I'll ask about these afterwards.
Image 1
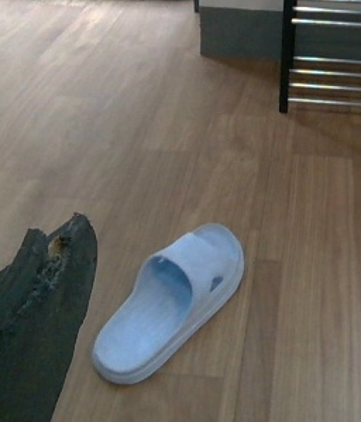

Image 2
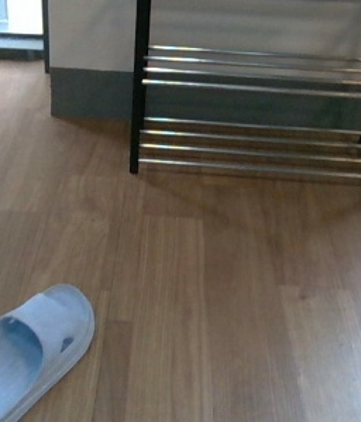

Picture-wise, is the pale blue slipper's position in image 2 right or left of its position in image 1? left
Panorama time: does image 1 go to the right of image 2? no
